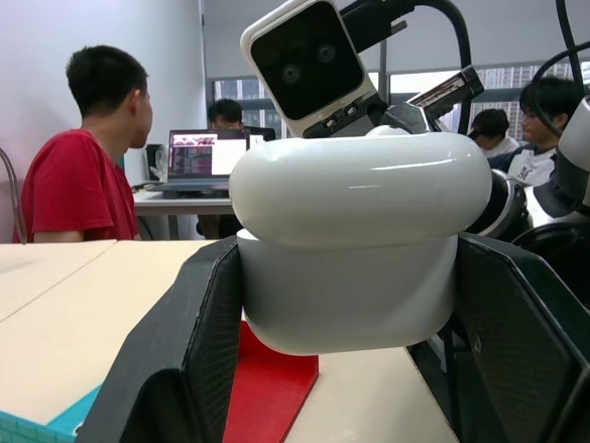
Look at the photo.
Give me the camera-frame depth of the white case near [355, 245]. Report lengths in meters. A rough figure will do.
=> 0.08 meters
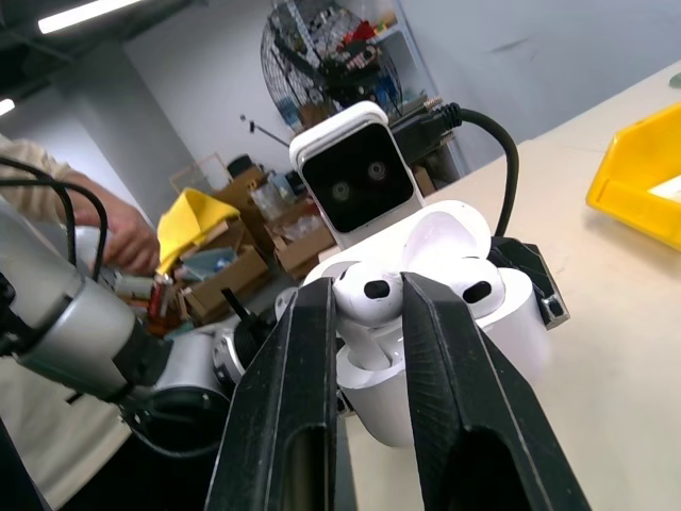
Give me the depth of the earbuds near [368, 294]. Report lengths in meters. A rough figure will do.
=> 0.10 meters
